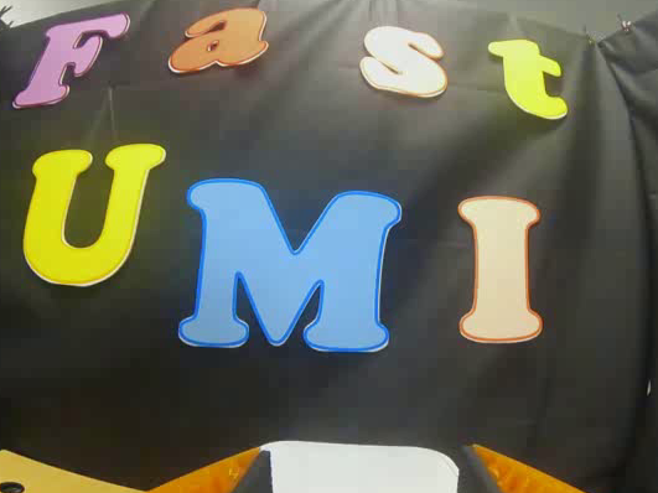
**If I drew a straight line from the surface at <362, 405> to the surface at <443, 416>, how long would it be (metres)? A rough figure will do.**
0.15

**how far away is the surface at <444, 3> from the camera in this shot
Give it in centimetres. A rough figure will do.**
94

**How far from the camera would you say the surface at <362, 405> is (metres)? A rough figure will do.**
0.61

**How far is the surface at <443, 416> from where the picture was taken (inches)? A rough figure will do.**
24

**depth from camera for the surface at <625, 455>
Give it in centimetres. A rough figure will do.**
60

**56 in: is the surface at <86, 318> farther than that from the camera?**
no

